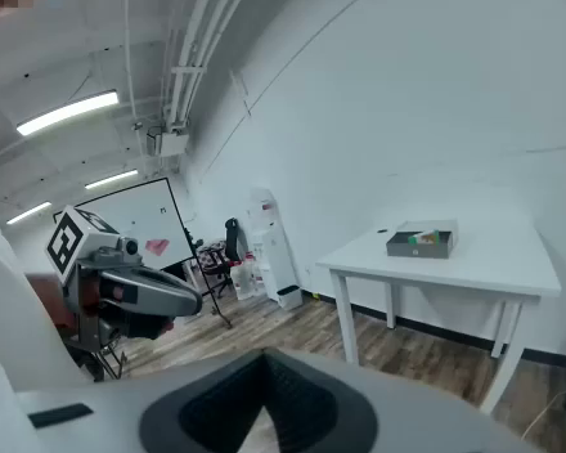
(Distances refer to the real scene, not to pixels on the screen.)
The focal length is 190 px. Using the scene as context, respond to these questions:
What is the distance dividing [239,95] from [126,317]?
2162mm

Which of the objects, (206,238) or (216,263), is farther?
(206,238)

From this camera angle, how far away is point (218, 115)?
2229 millimetres

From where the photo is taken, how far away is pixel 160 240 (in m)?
1.530

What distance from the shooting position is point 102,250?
0.163m

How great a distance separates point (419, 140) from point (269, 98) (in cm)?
121.0

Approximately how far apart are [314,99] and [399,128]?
60.1 cm

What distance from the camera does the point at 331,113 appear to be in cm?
117.4

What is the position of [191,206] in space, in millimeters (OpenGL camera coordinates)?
(-2253, 535, -4509)

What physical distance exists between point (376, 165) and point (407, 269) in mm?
714

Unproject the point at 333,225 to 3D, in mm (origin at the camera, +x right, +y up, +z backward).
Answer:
(379, 9, -1444)

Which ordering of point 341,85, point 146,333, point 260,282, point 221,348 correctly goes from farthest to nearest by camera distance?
1. point 260,282
2. point 221,348
3. point 341,85
4. point 146,333

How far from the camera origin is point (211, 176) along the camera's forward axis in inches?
118.46

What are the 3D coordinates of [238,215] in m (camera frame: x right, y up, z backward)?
(-0.615, 0.159, -2.670)

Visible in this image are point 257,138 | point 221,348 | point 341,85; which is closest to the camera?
point 341,85

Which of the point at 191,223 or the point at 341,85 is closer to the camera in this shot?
the point at 341,85

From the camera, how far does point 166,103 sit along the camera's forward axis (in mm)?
2116

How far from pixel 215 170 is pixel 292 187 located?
5.410ft

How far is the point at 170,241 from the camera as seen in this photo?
5.172 ft

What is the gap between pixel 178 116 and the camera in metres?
2.247

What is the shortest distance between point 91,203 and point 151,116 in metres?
1.852

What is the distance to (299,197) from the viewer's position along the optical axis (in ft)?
5.427

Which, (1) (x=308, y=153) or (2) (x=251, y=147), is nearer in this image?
(1) (x=308, y=153)
